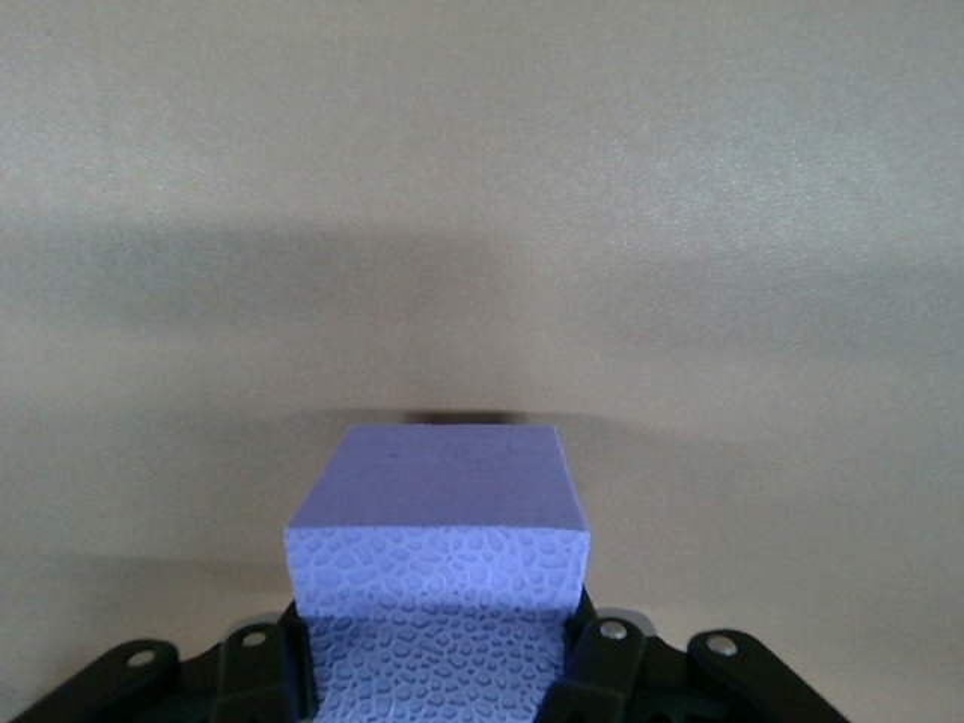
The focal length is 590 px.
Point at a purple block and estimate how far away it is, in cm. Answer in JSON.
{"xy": [437, 543], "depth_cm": 11.9}
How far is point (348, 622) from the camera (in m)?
0.122
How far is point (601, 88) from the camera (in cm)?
16.9
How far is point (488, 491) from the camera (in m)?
0.131
